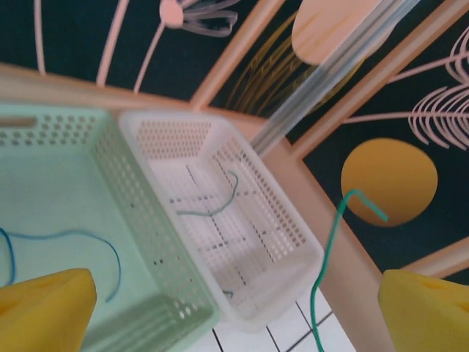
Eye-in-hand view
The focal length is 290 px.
The teal basket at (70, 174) is to the right of the end effector, true? Answer yes or no. No
